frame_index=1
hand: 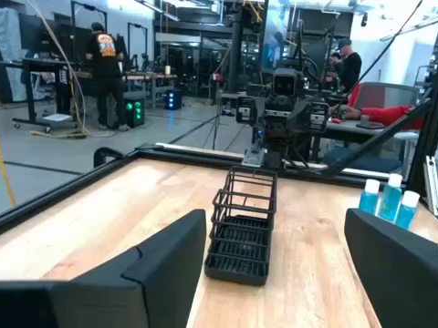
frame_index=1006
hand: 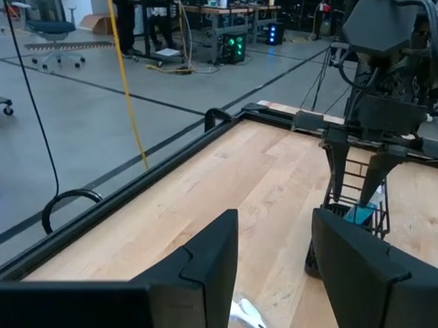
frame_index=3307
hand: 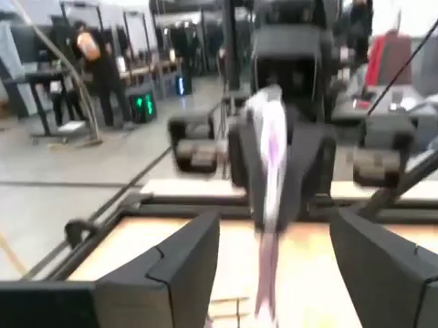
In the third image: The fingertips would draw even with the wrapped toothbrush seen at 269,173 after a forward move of 6 centimetres.
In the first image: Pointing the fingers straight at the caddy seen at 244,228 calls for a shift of 1 centimetre left and 19 centimetres down.
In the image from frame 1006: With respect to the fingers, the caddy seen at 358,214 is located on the right.
